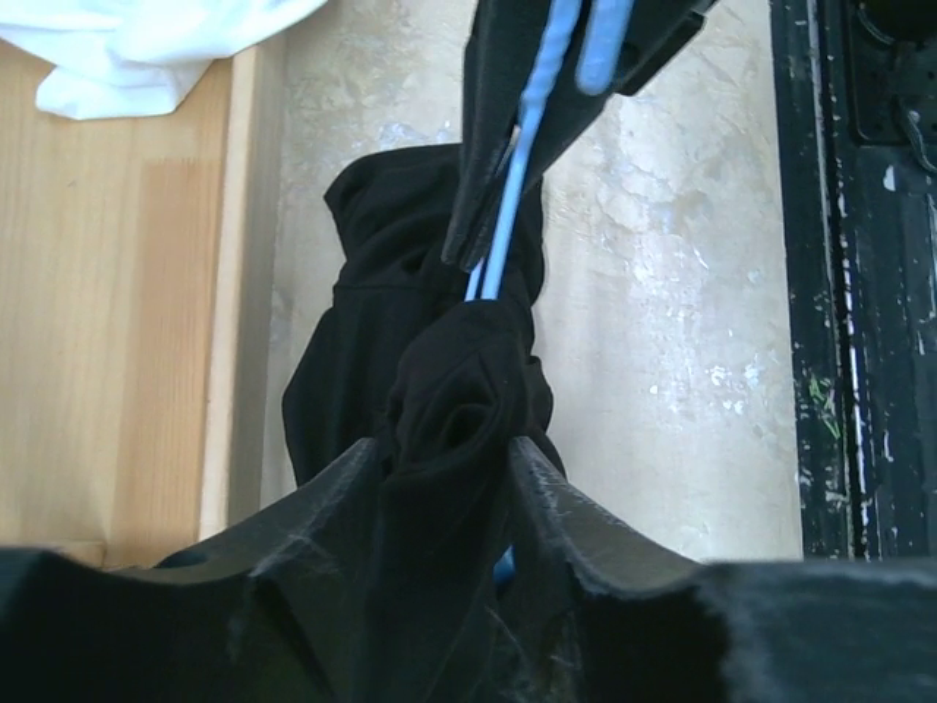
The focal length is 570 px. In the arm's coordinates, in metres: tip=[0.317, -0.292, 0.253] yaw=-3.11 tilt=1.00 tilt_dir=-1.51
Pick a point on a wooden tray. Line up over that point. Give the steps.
Wooden tray: pixel (138, 223)
Going straight down, the gripper lands at: (449, 452)
Offset right in the image ≈ -0.235 m
Offset up in the image ≈ 0.157 m
Image right, in the arm's axes = (cos(yaw), sin(yaw)) = (cos(-3.11), sin(-3.11)) = (-1.000, -0.032)
Image up, in the arm's axes = (-sin(yaw), cos(yaw)) = (0.032, -1.000)
Move = offset right * image right + offset up * image up = -0.235 * (-1.000, -0.032) + 0.157 * (0.032, -1.000) = (0.240, -0.149) m
New position = tip + move = (0.317, -0.292) + (0.240, -0.149) = (0.557, -0.441) m
Length of the move = sqrt(0.240^2 + (-0.149)^2) = 0.282 m
Lined up before the move (within 0.02 m)? 0.282 >= 0.02, so no
